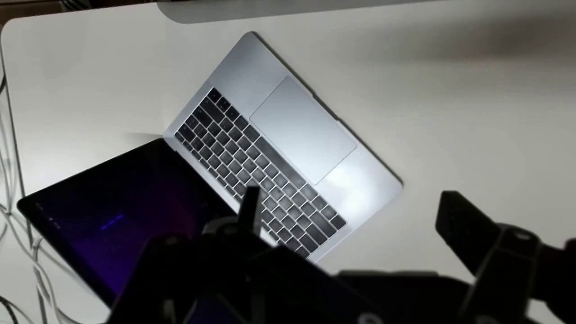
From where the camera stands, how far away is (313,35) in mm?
434

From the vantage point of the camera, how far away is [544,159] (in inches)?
15.54

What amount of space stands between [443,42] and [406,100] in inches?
3.11

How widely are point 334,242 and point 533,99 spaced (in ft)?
0.99

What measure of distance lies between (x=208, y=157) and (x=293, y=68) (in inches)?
7.18

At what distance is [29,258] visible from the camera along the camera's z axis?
639 mm

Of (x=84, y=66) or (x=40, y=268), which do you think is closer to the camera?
(x=84, y=66)

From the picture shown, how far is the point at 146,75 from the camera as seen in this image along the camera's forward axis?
1.660 feet

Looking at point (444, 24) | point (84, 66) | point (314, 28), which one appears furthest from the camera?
point (84, 66)

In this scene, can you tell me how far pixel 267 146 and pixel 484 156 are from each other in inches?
11.03

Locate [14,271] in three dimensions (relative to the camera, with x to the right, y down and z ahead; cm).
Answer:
(-54.7, 21.4, 65.8)

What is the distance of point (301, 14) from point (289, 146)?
0.572 ft

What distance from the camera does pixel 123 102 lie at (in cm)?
52.5

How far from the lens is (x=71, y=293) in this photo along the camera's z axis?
2.063ft

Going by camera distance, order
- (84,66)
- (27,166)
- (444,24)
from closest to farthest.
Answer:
1. (444,24)
2. (84,66)
3. (27,166)

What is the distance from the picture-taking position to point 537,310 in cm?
43.2

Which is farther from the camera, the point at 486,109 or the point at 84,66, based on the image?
the point at 84,66

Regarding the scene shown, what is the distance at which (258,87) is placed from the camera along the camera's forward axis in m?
0.46

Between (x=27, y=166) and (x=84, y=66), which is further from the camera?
(x=27, y=166)

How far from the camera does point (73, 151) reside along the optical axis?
22.33 inches

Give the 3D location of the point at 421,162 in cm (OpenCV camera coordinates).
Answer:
(17.2, -0.1, 43.0)

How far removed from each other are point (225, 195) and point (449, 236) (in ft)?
1.29

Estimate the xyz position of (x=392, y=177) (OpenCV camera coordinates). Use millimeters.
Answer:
(136, 18, 438)
